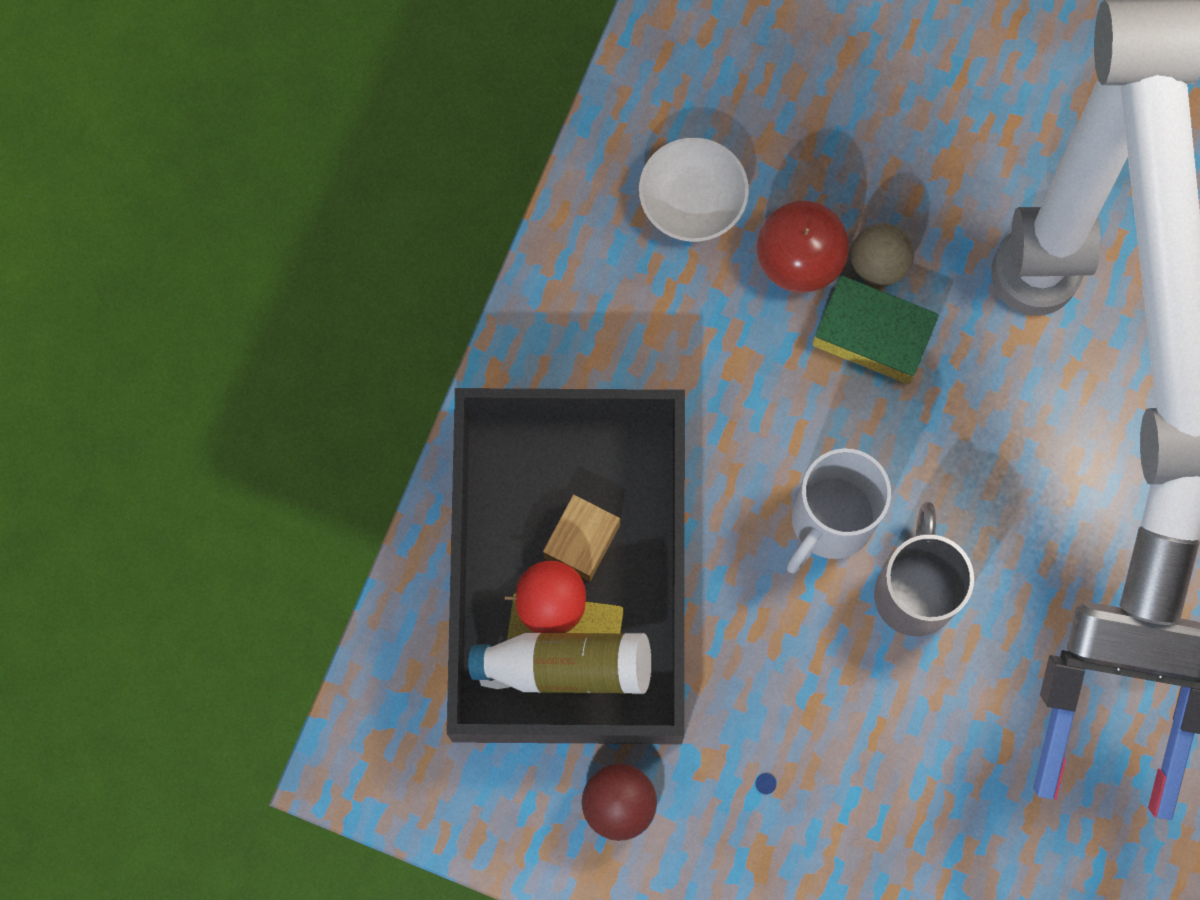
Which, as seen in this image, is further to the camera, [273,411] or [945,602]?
[273,411]

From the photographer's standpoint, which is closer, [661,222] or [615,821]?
[615,821]

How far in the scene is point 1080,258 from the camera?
6.291ft

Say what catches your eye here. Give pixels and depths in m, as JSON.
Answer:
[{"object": "mug", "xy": [839, 504], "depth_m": 1.986}, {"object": "bottle", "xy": [567, 662], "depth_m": 1.849}]

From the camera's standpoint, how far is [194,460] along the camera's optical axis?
2886mm

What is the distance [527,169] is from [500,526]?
1082 mm

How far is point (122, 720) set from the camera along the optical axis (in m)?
2.81

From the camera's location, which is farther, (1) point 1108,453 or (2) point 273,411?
(2) point 273,411

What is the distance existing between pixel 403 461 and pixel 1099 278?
1.12 metres

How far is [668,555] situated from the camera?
1.98 metres

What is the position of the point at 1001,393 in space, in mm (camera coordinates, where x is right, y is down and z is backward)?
(363, -51, -2012)

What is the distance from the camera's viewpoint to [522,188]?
2966mm

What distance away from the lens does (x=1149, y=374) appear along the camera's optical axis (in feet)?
6.61

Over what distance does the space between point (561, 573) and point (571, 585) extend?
0.53 inches

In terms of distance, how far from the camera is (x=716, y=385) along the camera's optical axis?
2015 mm

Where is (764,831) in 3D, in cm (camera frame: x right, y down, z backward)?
(14.2, 33.0, -192.6)

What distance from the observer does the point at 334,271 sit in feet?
9.65

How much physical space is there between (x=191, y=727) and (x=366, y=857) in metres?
0.28
